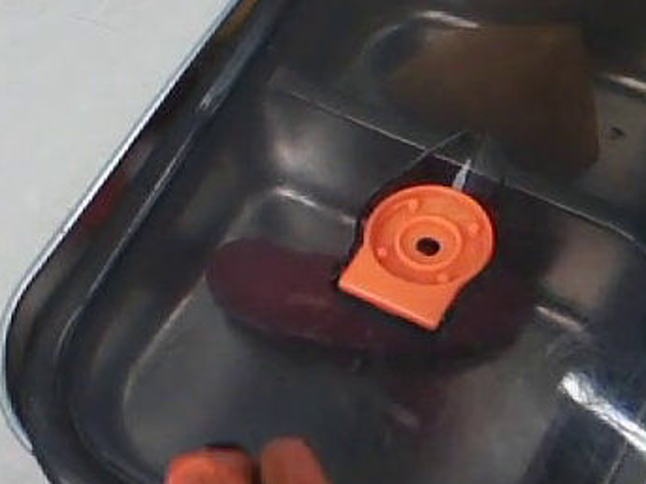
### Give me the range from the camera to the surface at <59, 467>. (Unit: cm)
Approximately 21.8 cm

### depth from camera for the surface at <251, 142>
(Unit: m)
Approximately 0.283 m

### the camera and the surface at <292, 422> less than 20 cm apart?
No

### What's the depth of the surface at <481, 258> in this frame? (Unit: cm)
Approximately 22.8 cm

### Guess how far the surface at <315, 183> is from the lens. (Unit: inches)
Approximately 11.7 in

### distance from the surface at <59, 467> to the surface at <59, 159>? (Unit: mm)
Approximately 154 mm

